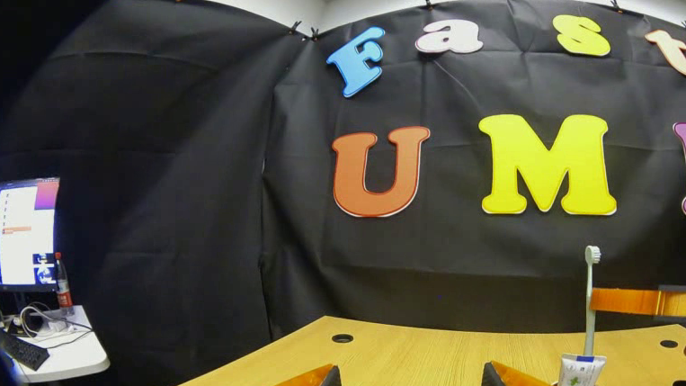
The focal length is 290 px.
Prompt: If I'm looking through this camera, how far away is pixel column 301, row 273? No need to be exact.
Response: 866 millimeters.

Prompt: Is the distance from the camera to pixel column 398, row 124 greater than the distance to pixel column 509, row 328? (yes/no)
Response: Yes.

Prompt: Between pixel column 283, row 154 and pixel column 318, row 170, what's the distance? No need to be exact.
Response: 133 millimeters.

Prompt: What's the straight distance from pixel column 272, row 241 over to pixel column 631, row 325? No need to be exact.
Response: 1113 millimeters.

Prompt: Tell me the distance between pixel column 301, row 273 and pixel column 509, row 328. No need to be exact.
Response: 639 millimeters.

